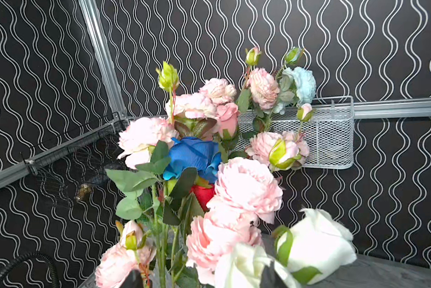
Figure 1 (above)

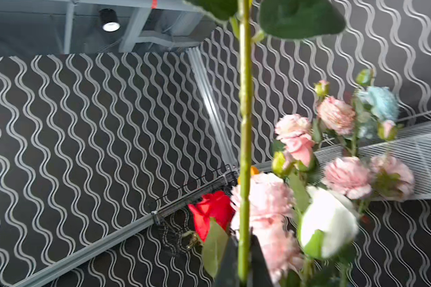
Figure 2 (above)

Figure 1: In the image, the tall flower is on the left.
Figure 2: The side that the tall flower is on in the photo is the right.
